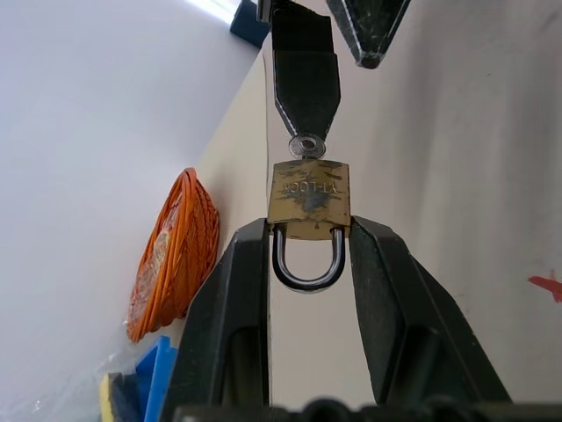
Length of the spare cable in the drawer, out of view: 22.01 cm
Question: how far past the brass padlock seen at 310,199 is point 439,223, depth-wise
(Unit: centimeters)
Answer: About 8.9 cm.

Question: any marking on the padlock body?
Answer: Yes, there's raised lettering on it that looks like it includes "LOCK", plus some dark smudges.

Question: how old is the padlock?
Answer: Can't tell its age from the photo.

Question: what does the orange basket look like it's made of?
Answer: It looks woven from wicker or wicker-like strands.

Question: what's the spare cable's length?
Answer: 22.01 cm

